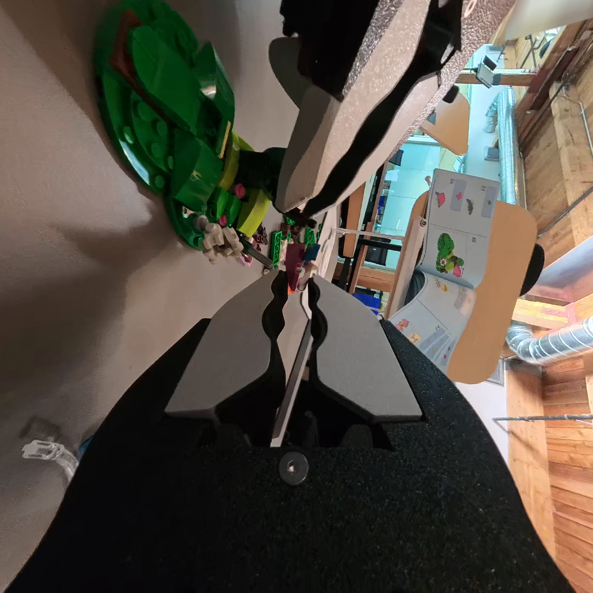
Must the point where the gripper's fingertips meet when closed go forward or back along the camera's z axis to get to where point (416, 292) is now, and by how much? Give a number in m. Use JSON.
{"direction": "forward", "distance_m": 0.279}

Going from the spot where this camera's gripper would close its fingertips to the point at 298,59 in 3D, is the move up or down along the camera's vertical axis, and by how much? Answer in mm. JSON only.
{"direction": "up", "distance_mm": 87}

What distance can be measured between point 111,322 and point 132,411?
0.171ft

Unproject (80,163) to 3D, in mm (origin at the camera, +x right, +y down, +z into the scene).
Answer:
(-66, -41, 76)

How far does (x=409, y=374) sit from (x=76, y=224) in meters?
0.11

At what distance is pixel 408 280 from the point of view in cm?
43.3

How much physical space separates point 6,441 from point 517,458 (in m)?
4.55

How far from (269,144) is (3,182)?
0.16 meters

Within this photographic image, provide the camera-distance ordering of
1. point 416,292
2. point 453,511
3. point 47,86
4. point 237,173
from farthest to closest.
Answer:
point 416,292
point 237,173
point 47,86
point 453,511

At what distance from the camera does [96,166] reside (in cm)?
8.1

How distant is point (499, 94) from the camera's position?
4.98 metres

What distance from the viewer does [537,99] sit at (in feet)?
14.72

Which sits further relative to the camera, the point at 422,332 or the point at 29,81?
the point at 422,332

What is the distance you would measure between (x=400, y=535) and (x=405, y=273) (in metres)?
0.43

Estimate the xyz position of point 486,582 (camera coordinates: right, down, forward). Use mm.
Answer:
(28, 43, 37)

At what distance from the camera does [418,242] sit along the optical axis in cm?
42.7

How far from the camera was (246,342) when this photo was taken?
0.08 meters

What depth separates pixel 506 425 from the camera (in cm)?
326.3

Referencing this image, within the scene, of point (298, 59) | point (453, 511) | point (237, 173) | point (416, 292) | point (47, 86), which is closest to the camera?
point (453, 511)

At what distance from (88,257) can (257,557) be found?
96 mm

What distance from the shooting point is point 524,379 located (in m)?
3.43

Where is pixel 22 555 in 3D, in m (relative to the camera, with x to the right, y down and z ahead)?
(-0.096, 0.090, 0.087)

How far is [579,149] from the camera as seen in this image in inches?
138.44

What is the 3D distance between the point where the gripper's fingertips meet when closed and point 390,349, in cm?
7.4

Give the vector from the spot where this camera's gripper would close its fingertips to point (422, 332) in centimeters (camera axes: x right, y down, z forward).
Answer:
(22.0, 7.3, 29.3)

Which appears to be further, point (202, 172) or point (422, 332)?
point (422, 332)

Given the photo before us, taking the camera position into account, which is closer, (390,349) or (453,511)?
(453,511)
